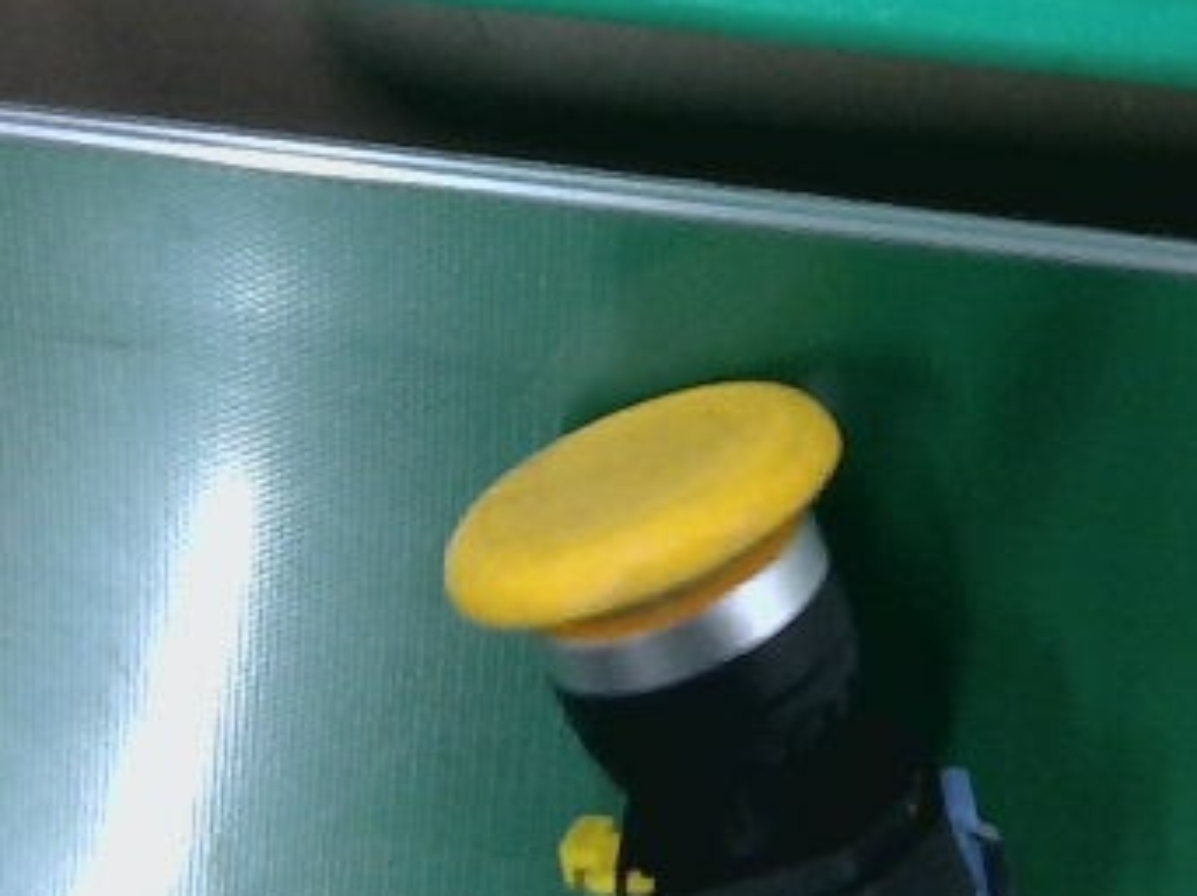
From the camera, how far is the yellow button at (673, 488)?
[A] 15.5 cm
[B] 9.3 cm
A

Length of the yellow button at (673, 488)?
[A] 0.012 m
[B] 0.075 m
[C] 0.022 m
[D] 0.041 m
D

